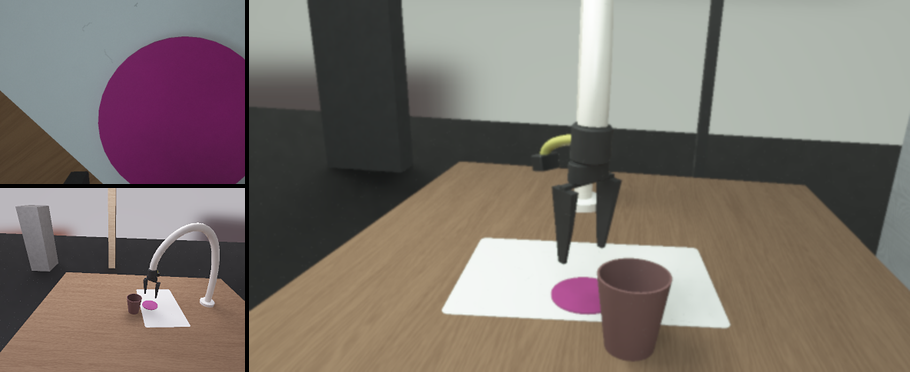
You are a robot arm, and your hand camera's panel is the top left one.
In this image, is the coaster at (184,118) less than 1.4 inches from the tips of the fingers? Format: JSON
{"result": false}
